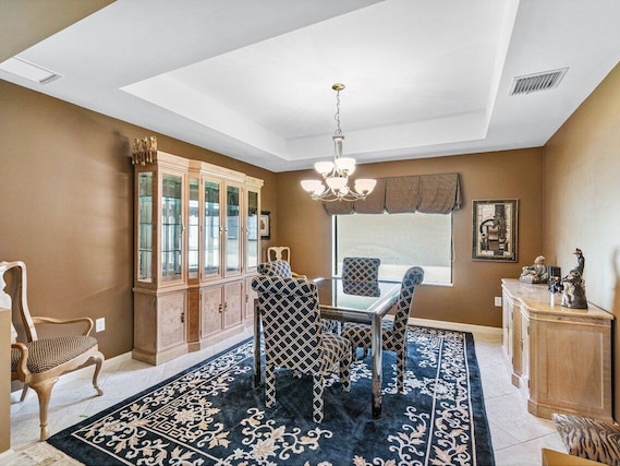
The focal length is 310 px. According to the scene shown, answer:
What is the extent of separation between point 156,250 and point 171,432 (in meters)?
1.75

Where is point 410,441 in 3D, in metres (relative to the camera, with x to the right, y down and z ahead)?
(0.64, 1.33, 2.00)

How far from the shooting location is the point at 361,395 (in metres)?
2.57

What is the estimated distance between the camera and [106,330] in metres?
3.16

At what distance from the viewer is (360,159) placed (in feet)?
15.7

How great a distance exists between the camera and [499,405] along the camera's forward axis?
242cm

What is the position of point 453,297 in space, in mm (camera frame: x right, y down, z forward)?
(2030, 906, 4408)

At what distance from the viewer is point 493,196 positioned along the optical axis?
13.8ft

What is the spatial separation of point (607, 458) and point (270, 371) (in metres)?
1.99

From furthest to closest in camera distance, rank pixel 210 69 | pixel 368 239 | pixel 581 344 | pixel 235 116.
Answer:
pixel 368 239, pixel 235 116, pixel 210 69, pixel 581 344

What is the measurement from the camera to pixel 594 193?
2388 mm

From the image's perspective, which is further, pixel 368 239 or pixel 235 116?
pixel 368 239

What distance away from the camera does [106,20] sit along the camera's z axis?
1763mm

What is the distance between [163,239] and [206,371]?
1.41 meters

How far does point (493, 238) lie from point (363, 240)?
1839 mm

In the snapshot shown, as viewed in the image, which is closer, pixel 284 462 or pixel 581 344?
pixel 284 462

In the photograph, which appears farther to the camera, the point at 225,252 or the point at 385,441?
the point at 225,252

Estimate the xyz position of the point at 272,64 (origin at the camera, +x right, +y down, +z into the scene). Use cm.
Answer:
(-32, -144, 271)

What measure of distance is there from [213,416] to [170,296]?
1.46m

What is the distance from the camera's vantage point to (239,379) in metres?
2.88

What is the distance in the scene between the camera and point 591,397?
2130 mm

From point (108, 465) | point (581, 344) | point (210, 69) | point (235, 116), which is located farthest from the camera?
point (235, 116)

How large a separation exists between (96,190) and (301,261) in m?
3.24
